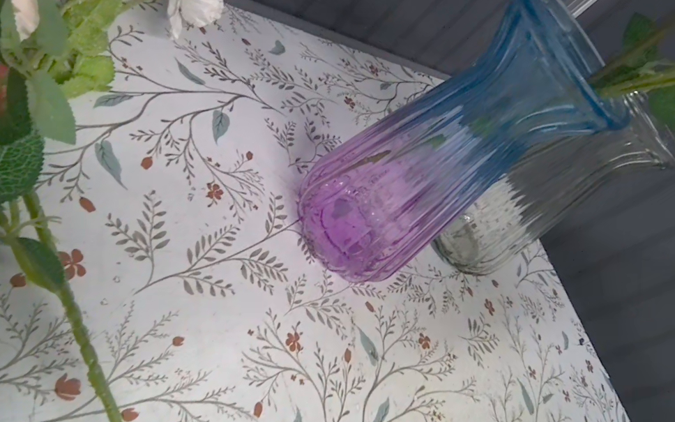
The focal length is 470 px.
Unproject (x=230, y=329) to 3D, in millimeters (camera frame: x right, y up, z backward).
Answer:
(-67, -70, -296)

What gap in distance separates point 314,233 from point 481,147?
0.468 ft

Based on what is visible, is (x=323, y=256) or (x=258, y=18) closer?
(x=323, y=256)

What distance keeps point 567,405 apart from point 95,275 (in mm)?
490

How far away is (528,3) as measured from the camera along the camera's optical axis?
0.795ft

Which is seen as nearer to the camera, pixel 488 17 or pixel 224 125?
pixel 224 125

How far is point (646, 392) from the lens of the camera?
2.047 feet

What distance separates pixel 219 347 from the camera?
0.285 m

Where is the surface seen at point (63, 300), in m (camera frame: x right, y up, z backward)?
(-0.121, -0.038, -0.212)

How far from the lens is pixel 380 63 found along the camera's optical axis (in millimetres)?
598

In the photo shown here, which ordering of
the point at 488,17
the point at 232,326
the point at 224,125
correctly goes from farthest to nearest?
the point at 488,17 → the point at 224,125 → the point at 232,326

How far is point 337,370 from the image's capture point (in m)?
0.333

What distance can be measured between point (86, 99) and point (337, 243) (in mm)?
188

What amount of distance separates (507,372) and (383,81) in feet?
1.124

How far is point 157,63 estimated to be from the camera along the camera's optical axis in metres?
0.362

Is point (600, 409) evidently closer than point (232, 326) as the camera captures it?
No

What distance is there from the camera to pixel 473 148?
0.918 ft

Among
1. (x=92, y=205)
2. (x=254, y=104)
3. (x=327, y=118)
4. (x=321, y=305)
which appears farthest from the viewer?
(x=327, y=118)

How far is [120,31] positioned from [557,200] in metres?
0.381

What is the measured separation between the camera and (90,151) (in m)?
0.293

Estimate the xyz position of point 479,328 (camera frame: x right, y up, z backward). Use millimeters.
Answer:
(144, -112, -467)

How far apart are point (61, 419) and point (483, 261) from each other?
15.14 inches

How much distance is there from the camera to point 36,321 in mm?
232
